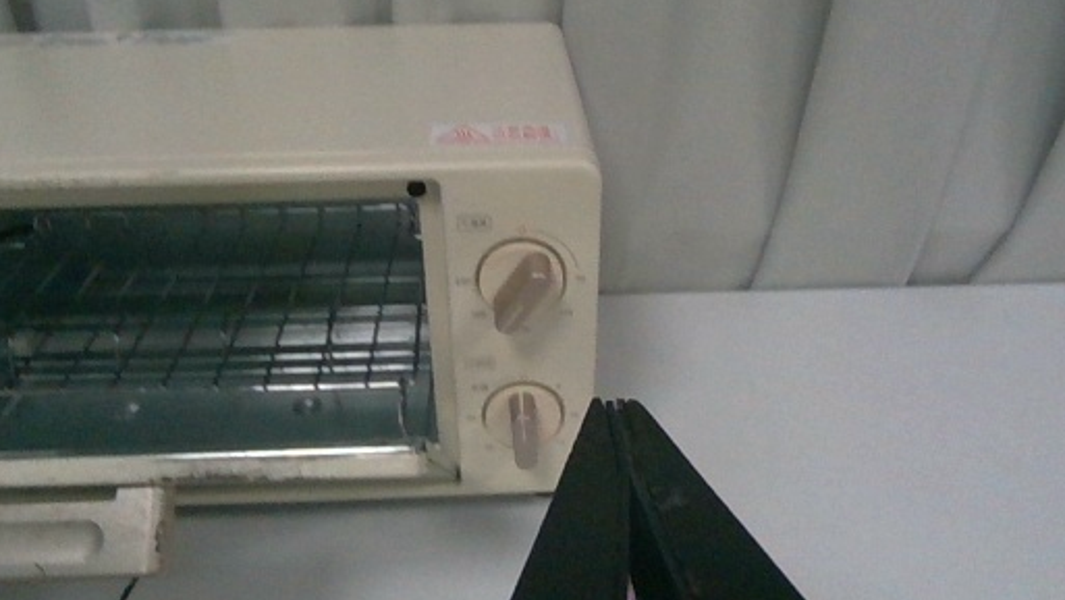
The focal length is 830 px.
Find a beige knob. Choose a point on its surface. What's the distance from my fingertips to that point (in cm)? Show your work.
Where the fingertips would meet: pixel (580, 415), depth ≈ 10.0 cm
Beige knob: pixel (522, 273), depth ≈ 33.5 cm
Ahead = object depth − fingertip depth = 33.5 − 10.0 = 23.5 cm
Right of the fingertips ≈ -0.5 cm
Down from the fingertips ≈ -0.5 cm
Total distance = √(ahead² + right² + down²) = √(23.5² + (-0.5)² + (-0.5)²) = 23.5 cm
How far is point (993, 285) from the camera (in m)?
0.618
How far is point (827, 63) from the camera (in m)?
0.489
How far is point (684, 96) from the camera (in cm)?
51.8
